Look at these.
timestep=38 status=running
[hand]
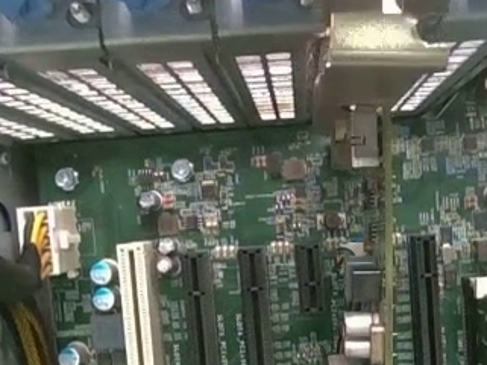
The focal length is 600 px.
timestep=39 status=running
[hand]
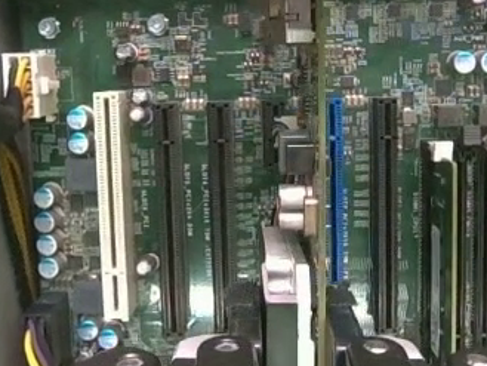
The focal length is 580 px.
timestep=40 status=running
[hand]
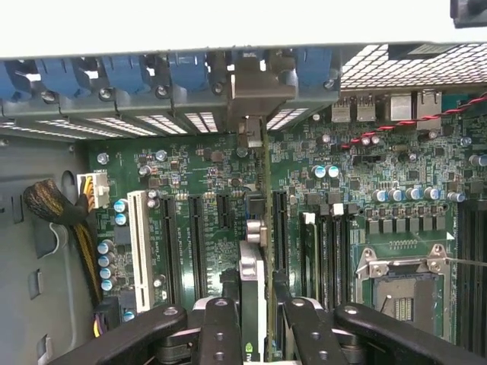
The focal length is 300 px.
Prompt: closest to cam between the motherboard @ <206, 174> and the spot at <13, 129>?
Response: The spot at <13, 129>.

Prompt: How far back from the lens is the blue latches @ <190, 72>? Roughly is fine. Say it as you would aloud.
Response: Ten centimetres.

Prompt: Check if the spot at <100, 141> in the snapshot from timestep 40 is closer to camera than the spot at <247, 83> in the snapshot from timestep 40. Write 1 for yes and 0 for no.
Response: 0

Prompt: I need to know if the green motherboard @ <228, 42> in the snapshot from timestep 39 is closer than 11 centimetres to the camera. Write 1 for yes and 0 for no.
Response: 0

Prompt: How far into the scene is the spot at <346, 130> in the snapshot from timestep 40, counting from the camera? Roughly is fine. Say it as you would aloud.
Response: Twenty-two centimetres.

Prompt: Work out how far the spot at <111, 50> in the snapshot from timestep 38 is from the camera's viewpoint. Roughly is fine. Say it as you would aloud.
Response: Twelve centimetres.

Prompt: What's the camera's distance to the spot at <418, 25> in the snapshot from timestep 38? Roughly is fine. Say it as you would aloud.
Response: Eleven centimetres.

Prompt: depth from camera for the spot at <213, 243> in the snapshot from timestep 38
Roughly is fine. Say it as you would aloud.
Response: Twenty-two centimetres.

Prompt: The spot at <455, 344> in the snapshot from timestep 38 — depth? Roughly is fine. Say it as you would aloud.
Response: Twenty-one centimetres.

